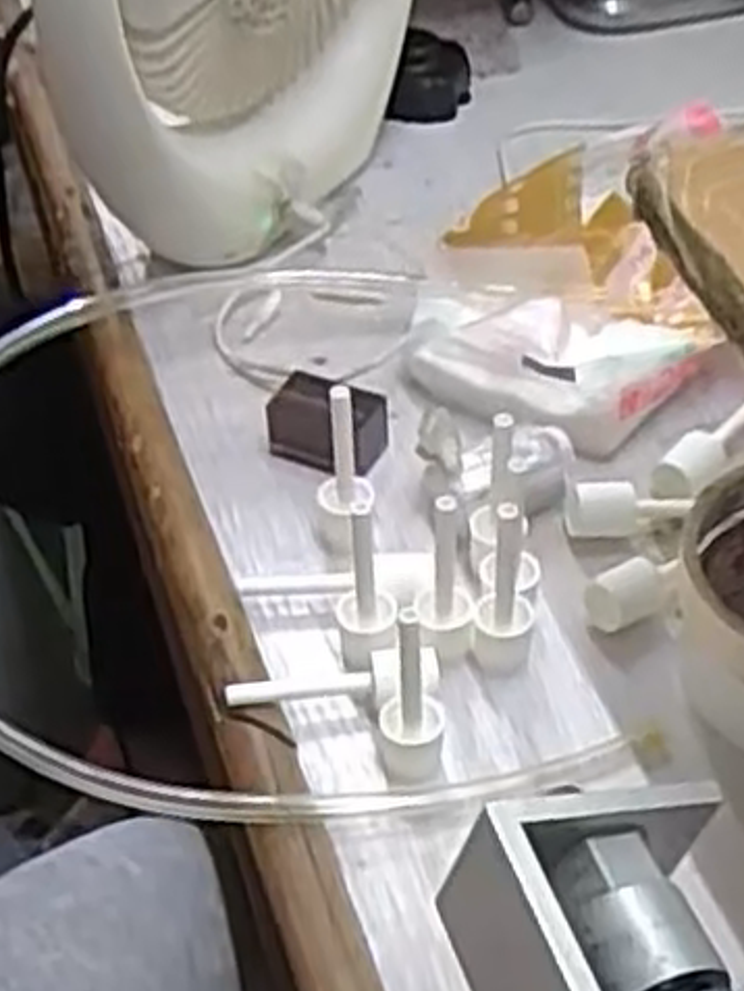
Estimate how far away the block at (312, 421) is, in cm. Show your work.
Endpoints: (266, 423), (388, 423)
Physical size ≈ 4.4 cm
Size in pixels = 388 - 266 = 122 px
Focal length ≈ 1380 px
Distance from the camera = focal length × physical size / size in pixels = 1380 × 4.4 / 122 = 49.8 cm
